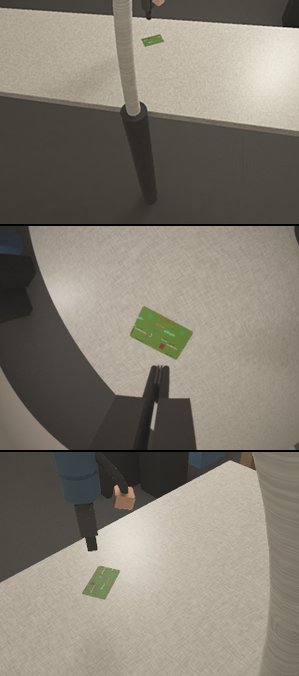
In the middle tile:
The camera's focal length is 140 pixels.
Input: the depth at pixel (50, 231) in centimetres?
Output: Relative to the camera, pixel (50, 231) sits at a depth of 18.4 cm.
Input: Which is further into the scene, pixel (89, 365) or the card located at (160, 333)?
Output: Between pixel (89, 365) and the card located at (160, 333), the greater distance from the camera belongs to pixel (89, 365).
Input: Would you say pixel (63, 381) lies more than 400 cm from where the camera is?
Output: No.
